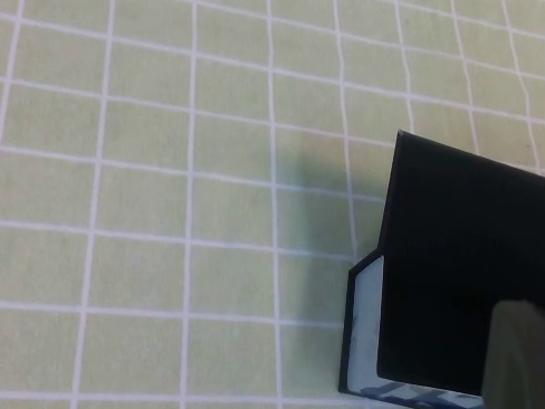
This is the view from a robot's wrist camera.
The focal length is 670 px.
- nearer to lens (point (x=497, y=353) / point (x=478, y=188)): point (x=497, y=353)
- point (x=297, y=390) camera depth (mm): 344
- spatial distance point (x=96, y=345) to point (x=374, y=294) (mm): 141
- point (x=529, y=301) depth estimate (mm): 349
- point (x=96, y=345) camera range (mm): 323
